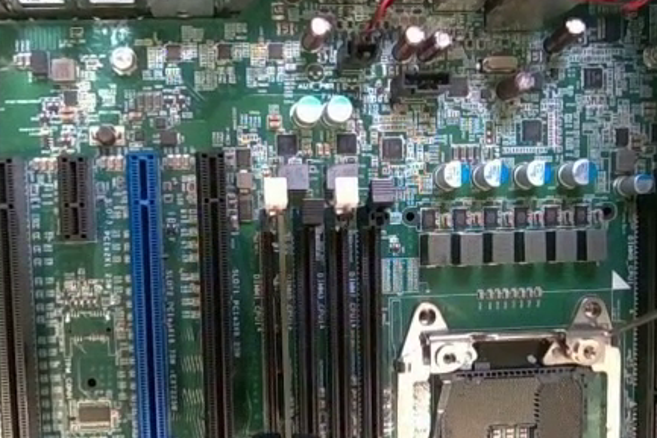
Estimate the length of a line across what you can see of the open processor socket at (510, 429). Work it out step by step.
True span ≈ 7.7 cm
Endpoints: (397, 434), (620, 426)
Span in the image = sqrt((620 - 397)^2 + (434 - 426)^2) = 223 px
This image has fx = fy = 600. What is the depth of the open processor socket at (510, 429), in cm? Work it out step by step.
Depth = focal length * true span / span in the image = 600 * 7.7 / 223 = 20.7 cm
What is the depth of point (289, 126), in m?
0.188
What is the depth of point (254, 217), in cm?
18.8
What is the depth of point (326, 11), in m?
0.185
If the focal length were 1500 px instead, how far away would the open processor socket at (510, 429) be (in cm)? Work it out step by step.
Depth = focal length * true span / span in the image = 1500 * 7.7 / 223 = 51.8 cm
